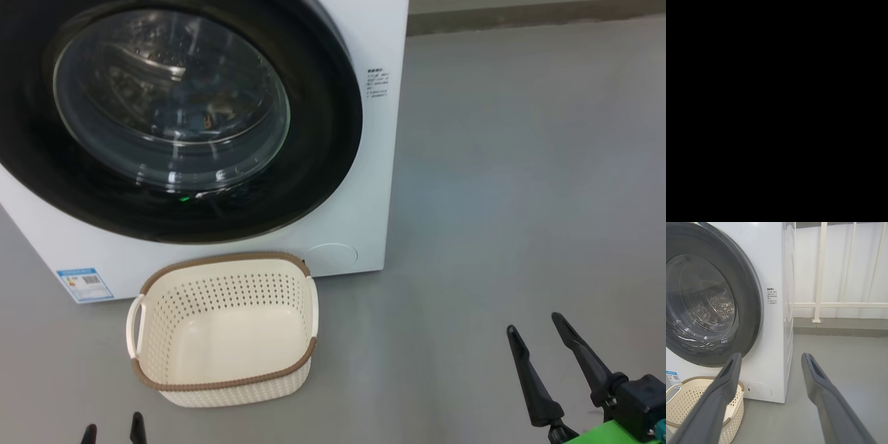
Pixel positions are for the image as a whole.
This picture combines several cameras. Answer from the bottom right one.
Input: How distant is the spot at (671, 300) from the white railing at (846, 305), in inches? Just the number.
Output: 44.3
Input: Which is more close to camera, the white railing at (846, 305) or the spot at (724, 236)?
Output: spot at (724, 236)
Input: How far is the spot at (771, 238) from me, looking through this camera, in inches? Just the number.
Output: 14.6
